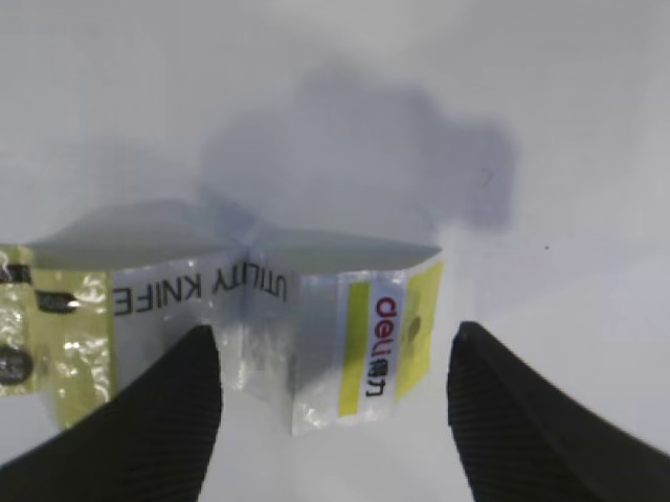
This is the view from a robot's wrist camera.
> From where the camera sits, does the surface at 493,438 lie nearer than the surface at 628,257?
Yes
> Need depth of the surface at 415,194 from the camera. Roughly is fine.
13 centimeters
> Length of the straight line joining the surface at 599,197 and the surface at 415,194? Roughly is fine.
5 centimeters
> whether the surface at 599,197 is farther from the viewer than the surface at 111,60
Yes
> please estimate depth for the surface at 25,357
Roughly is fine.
12 centimeters
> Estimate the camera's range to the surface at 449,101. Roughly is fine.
12 centimeters
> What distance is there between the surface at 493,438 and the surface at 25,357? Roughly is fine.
11 centimeters
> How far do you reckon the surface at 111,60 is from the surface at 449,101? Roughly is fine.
7 centimeters
